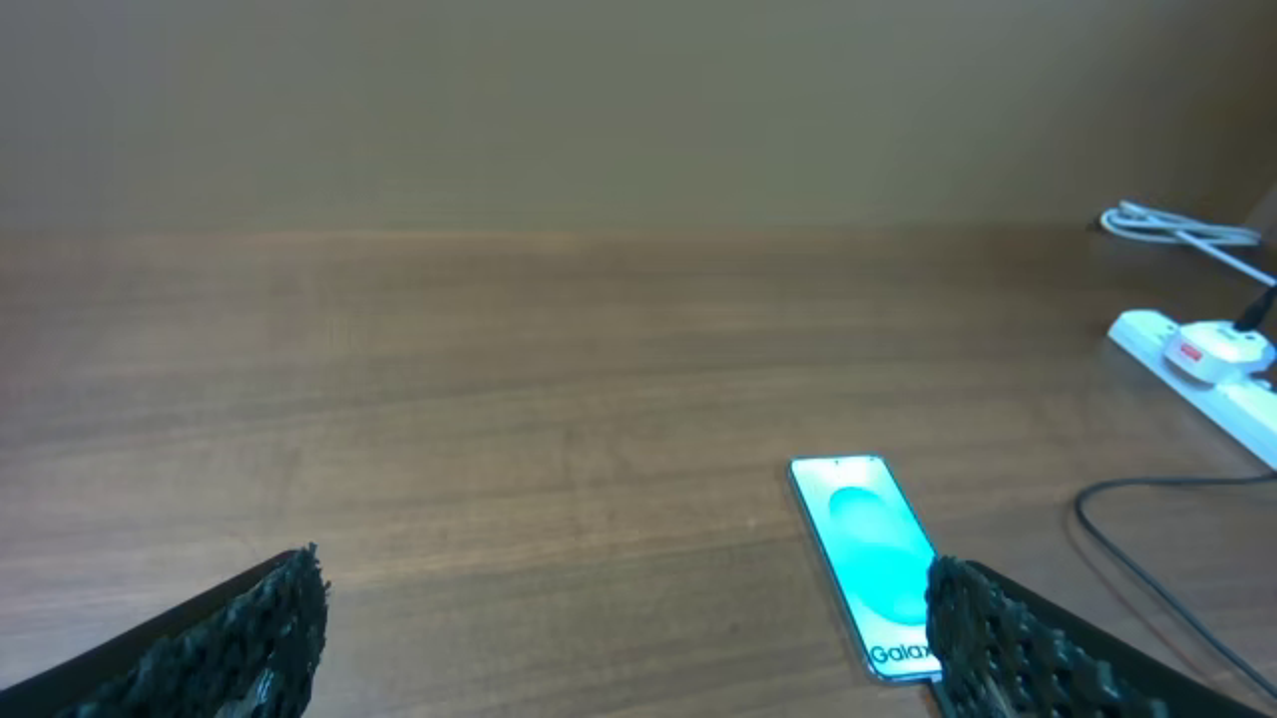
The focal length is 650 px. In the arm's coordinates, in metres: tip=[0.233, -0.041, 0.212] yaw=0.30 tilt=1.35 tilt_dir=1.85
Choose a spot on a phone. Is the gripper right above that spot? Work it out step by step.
Phone: at (870, 537)
Where the gripper would land: below the image
Error right in the image ≈ 0.163 m
Error up in the image ≈ 0.183 m
Image right, in the arm's axes = (cos(yaw), sin(yaw)) = (cos(0.30), sin(0.30)) = (0.955, 0.296)
Image up, in the arm's axes = (-sin(yaw), cos(yaw)) = (-0.296, 0.955)
Move = error right · image right + error up · image up = 0.163 · (0.955, 0.296) + 0.183 · (-0.296, 0.955) = (0.101, 0.223) m
Goal = tip + move = (0.233, -0.041) + (0.101, 0.223) = (0.334, 0.182) m
Length of the move = √(0.101² + 0.223²) = 0.245 m
Lined up (within 0.02 m)? 0.245 ≥ 0.02, so no
